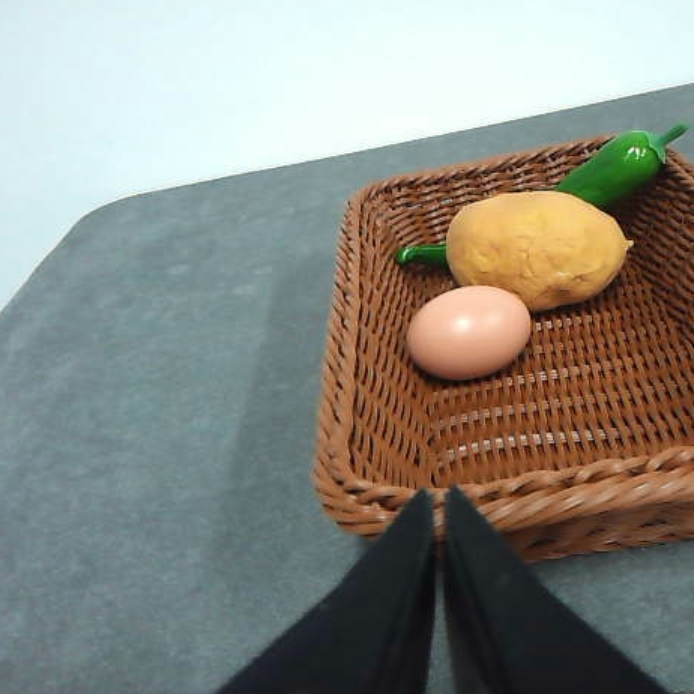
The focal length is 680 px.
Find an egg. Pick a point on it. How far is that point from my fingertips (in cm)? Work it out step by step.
Where the fingertips would meet: pixel (444, 508), depth ≈ 12.3 cm
Egg: pixel (469, 329), depth ≈ 30.7 cm
Forward = object depth - fingertip depth = 30.7 - 12.3 = 18.4 cm
Right of the fingertips ≈ 1.3 cm
Down from the fingertips ≈ -3.7 cm
Total distance = √(forward² + right² + down²) = √(18.4² + 1.3² + (-3.7)²) = 18.8 cm
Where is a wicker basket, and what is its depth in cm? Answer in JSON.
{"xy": [385, 391], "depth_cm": 28.3}
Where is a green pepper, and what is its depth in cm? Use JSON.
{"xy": [612, 167], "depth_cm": 38.1}
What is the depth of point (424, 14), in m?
0.644
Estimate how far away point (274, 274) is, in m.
0.492
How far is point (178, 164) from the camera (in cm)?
68.6
